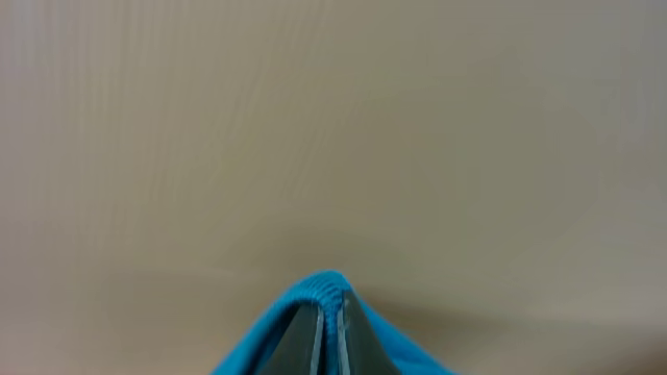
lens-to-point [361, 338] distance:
3 inches.
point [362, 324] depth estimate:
3 inches.
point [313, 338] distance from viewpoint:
3 inches.
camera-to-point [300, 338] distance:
3 inches.
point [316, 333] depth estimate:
3 inches.
